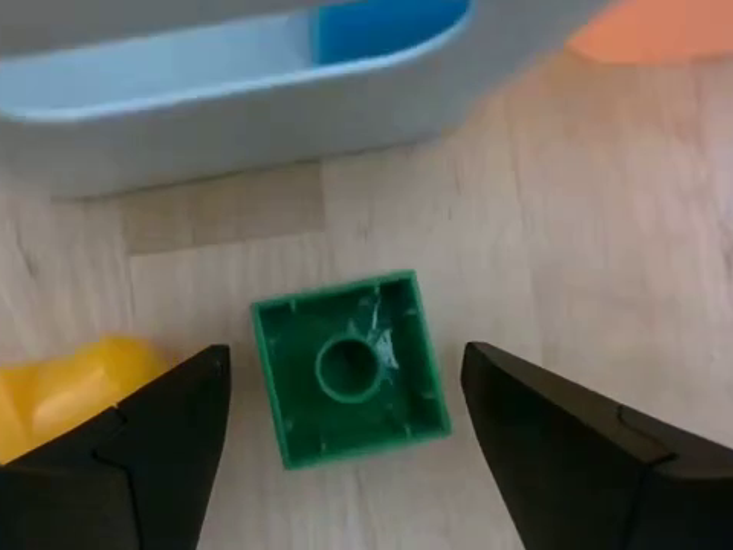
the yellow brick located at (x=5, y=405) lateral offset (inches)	2.3 left
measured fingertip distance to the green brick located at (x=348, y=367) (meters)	0.009
